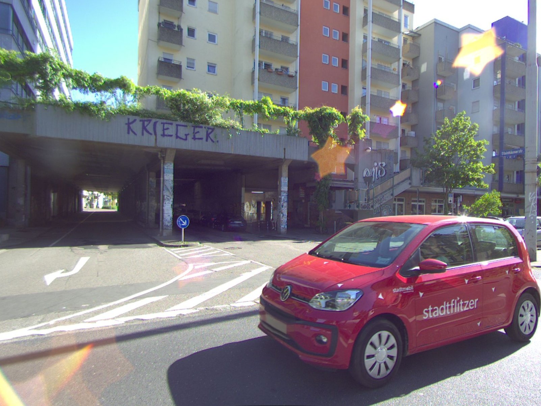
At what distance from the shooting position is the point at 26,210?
84.1ft

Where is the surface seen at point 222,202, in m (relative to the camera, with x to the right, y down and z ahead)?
(-4.82, -0.05, 33.80)

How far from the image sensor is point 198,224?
31434mm

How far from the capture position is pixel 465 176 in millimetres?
26843

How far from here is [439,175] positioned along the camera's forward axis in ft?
86.5

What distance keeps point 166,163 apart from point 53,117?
573cm

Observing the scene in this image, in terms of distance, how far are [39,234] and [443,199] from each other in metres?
30.1

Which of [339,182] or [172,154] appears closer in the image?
[172,154]

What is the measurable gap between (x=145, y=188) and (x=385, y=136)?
2620 cm

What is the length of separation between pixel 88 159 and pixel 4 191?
594cm

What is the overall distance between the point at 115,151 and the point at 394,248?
2049 centimetres

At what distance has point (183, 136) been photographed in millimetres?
18878

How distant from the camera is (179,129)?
740 inches

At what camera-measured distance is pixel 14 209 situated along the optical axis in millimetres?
22518

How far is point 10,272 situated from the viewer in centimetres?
836

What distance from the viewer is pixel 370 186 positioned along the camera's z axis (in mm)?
22634

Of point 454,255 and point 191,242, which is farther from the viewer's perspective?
point 191,242

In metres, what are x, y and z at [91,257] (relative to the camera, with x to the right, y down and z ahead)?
(-5.75, 1.69, 10.85)

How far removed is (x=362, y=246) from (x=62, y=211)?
2051 inches

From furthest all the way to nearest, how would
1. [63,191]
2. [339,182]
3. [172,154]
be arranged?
[63,191]
[339,182]
[172,154]

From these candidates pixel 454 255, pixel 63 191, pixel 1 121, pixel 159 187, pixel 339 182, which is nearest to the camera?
pixel 454 255

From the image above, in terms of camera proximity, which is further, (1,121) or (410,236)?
(1,121)

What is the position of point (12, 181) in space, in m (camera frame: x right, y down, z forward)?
(-19.22, -1.57, 25.24)
